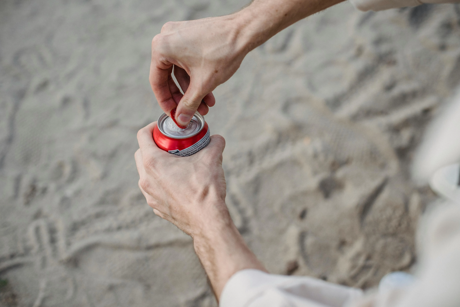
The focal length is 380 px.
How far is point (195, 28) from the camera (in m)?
0.416
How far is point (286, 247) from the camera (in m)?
0.586
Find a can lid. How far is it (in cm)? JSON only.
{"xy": [177, 131], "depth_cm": 43.0}
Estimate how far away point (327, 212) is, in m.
0.603
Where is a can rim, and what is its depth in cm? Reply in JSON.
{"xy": [184, 136], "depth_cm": 41.6}
